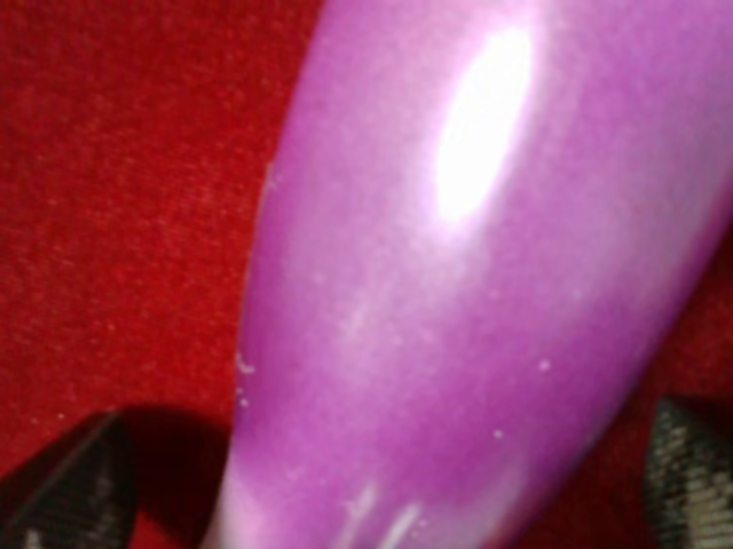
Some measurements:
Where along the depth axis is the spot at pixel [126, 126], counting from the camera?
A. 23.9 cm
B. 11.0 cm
B
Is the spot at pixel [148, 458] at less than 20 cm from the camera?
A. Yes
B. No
A
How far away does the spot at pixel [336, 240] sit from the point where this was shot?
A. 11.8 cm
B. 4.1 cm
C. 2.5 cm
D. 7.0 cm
D
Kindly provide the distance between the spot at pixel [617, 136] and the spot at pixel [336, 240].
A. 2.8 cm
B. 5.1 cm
A
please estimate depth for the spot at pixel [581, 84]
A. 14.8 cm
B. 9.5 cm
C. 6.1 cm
C
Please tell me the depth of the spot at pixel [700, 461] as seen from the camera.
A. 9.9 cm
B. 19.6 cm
A
